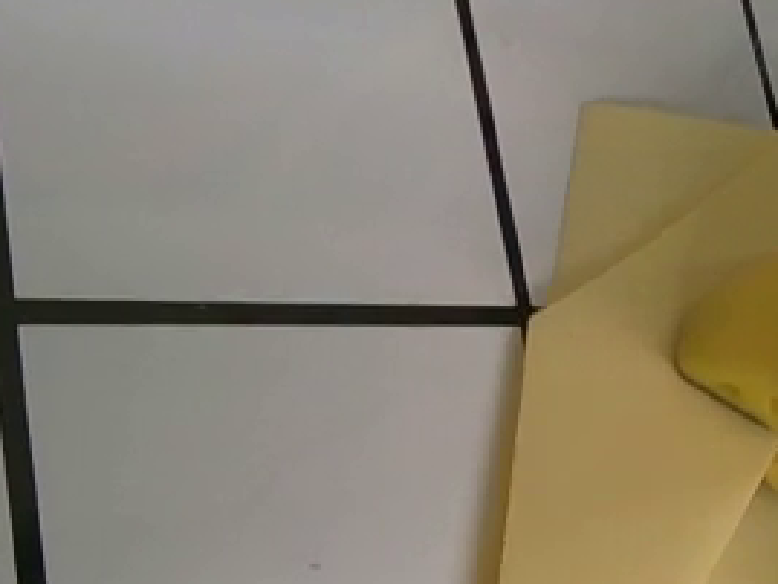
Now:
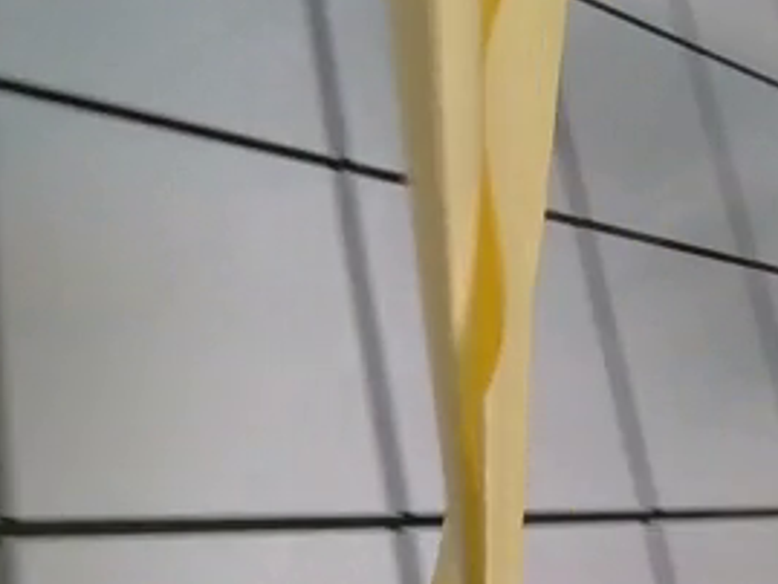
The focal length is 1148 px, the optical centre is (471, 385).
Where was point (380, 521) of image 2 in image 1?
[500, 313]
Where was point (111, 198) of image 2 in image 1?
out of view
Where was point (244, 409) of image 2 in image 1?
[324, 167]
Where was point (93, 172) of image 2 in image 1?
out of view
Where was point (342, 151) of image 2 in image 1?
out of view
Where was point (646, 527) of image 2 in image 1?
out of view
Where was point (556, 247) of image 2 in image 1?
out of view
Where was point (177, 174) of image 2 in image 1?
out of view
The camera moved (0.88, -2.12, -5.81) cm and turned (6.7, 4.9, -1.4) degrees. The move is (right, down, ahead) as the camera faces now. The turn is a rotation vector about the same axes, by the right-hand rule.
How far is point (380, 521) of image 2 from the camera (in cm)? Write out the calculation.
In image 1: (500, 313)
Lens distortion: small
With the camera's turn undone = (500, 313) rotated by (-6.7, -4.9, 1.4) degrees = (402, 447)
Disparity in y = 447 - 521 = -74 px
Pixels from centre = 447 - 385 = 62 px
Depth = (focal length * move down - pixels from centre * move ahead) / disparity = (1148 * (-2.12) - 62 * (-5.81)) / (-74) = (-2433.76 - (-360.22)) / (-74) = -2073.54 / (-74) = 28.0 cm
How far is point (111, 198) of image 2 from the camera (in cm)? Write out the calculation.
In image 1: out of view, so can't triangulate
Depth by eye ≈ 25.9 cm
